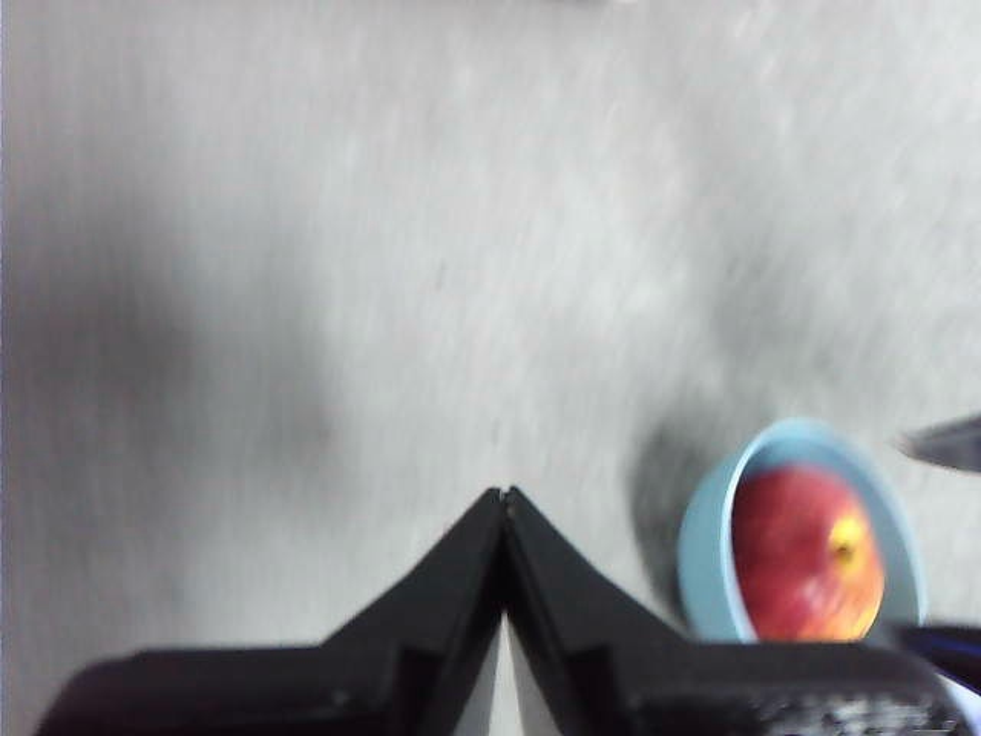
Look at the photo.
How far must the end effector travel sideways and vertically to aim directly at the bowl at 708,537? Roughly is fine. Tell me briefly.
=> Go 3 inches to the right and 4 inches down.
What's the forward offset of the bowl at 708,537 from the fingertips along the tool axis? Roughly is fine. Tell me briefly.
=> 5 inches.
